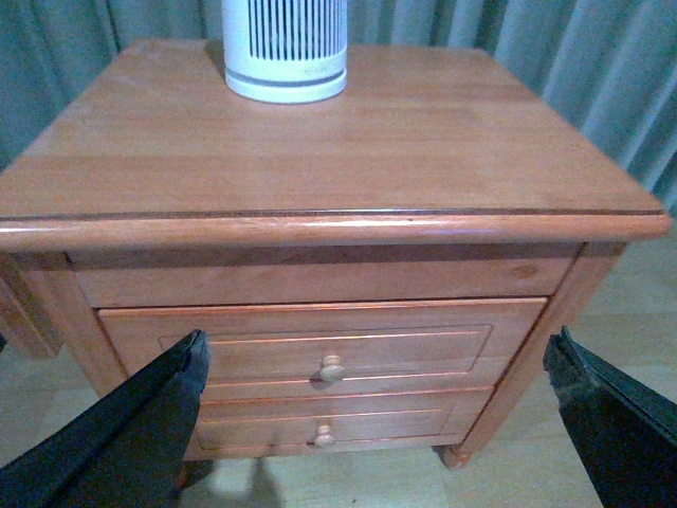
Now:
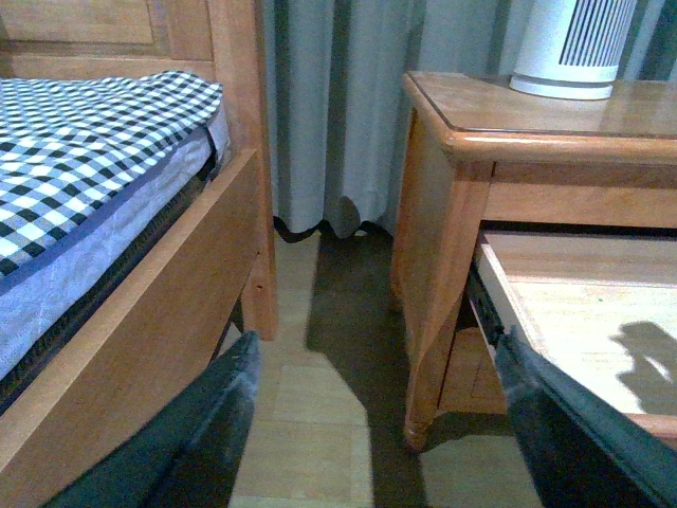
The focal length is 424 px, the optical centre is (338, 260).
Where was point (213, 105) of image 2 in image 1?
out of view
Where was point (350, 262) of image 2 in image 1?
hidden
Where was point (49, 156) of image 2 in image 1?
out of view
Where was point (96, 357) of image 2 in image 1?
out of view
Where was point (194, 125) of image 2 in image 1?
out of view
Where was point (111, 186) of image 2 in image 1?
out of view
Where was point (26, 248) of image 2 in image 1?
out of view
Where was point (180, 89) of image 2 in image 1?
out of view
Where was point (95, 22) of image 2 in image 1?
out of view
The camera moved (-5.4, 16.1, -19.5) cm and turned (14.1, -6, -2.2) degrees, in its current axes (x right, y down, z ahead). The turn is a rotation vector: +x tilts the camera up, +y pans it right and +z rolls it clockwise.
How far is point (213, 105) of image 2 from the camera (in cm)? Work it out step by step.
Same point in image 1: out of view, so can't triangulate
Depth by eye ≈ 50.3 cm
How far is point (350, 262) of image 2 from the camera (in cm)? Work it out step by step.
Same point in image 1: hidden, so can't triangulate
Depth by eye ≈ 108.6 cm
